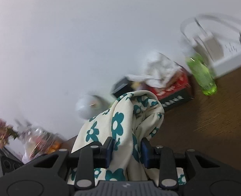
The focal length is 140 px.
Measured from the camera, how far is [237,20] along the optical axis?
0.20 metres

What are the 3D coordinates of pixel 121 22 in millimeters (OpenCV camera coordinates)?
(0, -180, 314)

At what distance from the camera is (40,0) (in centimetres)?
31.4

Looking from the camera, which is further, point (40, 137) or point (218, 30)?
point (40, 137)

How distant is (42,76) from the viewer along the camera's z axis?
510mm

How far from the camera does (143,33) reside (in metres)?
0.32

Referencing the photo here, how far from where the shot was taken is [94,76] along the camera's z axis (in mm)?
445

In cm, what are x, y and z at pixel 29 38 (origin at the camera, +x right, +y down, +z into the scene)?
(-32.8, -21.5, 41.1)

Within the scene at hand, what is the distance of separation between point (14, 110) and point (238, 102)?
1052 mm

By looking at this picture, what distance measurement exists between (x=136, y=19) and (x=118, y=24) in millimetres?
46

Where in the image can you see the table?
(225, 126)

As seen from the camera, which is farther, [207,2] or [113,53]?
[113,53]

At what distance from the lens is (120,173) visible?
0.11 m

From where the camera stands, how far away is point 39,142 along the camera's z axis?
0.71 metres

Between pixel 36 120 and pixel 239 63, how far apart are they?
90.6 centimetres

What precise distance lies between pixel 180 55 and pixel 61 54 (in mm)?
353

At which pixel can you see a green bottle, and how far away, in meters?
(203, 75), 0.249 meters

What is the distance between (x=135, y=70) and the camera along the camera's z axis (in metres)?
0.37

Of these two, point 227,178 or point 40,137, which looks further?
point 40,137
